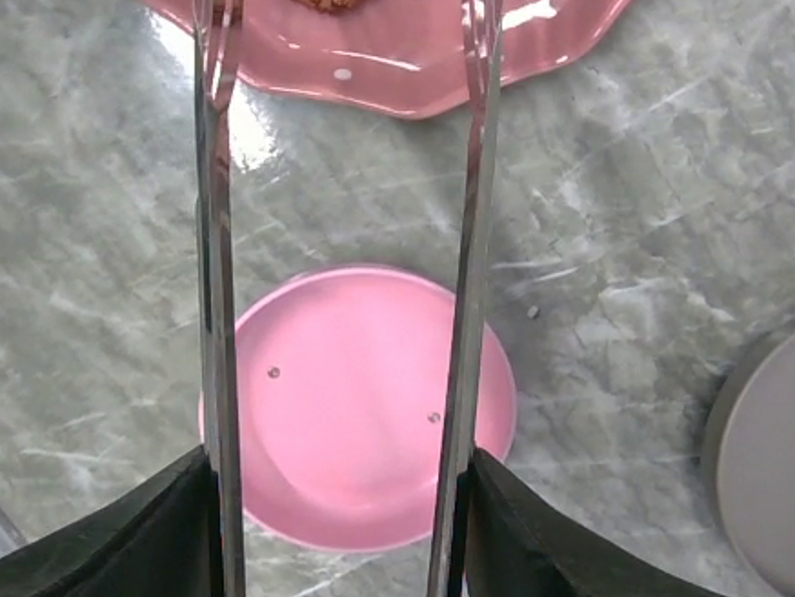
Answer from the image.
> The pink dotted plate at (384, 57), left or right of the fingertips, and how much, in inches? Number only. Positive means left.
-0.4
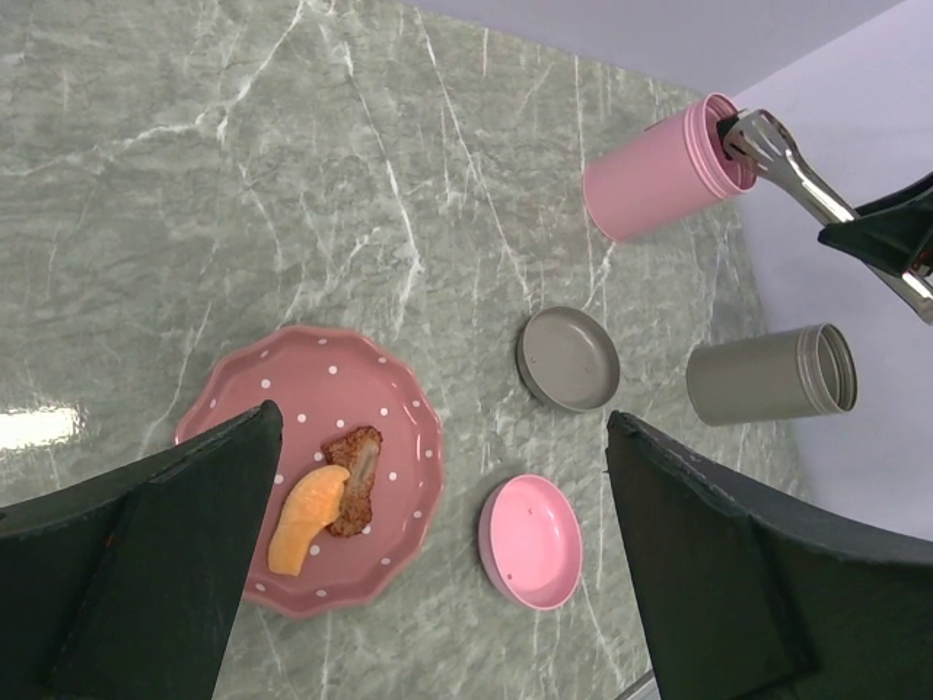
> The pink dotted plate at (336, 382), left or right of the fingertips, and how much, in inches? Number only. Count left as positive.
3.6
